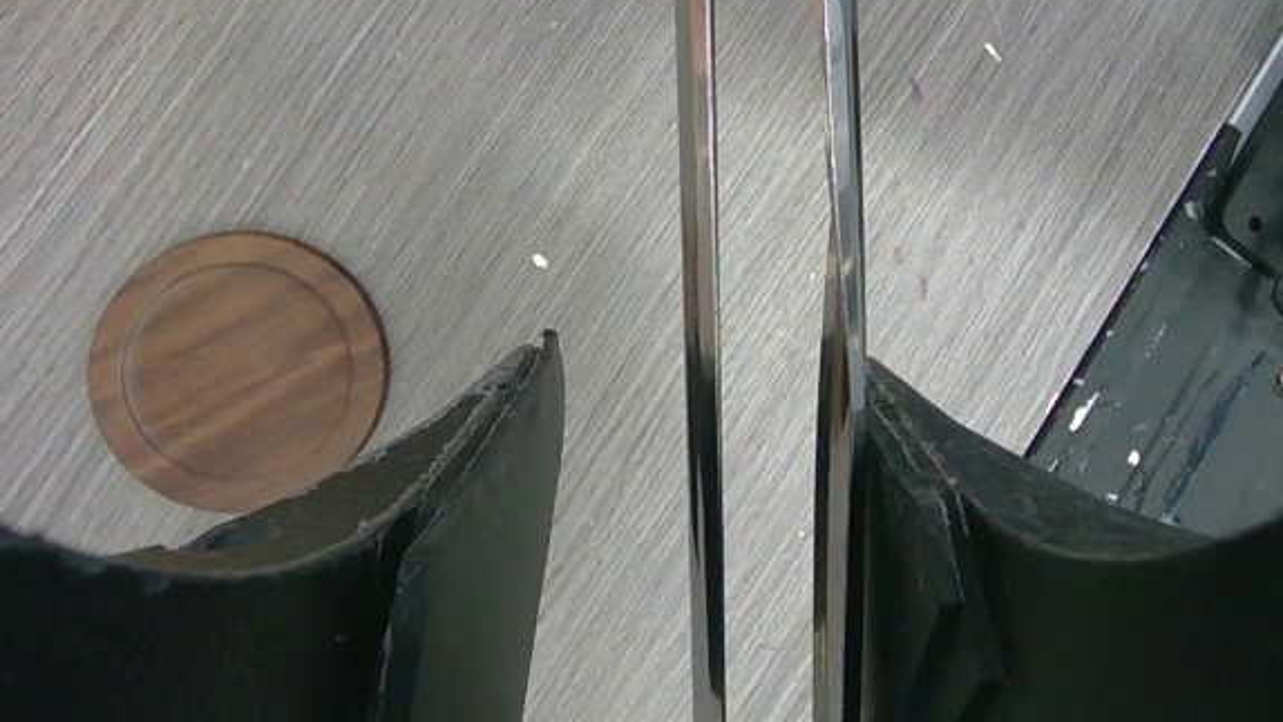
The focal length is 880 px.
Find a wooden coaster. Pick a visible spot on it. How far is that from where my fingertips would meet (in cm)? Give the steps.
Where the fingertips would meet: pixel (697, 369), depth ≈ 14.9 cm
Wooden coaster: pixel (240, 347), depth ≈ 27.8 cm
Ahead = object depth - fingertip depth = 27.8 - 14.9 = 12.9 cm
Right of the fingertips ≈ -14.9 cm
Down from the fingertips ≈ 0.9 cm
Straight-line distance = √(ahead² + right² + down²) = √(12.9² + (-14.9)² + 0.9²) = 19.7 cm
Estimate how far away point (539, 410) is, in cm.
12.3
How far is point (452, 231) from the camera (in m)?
0.296
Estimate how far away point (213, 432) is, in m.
0.276
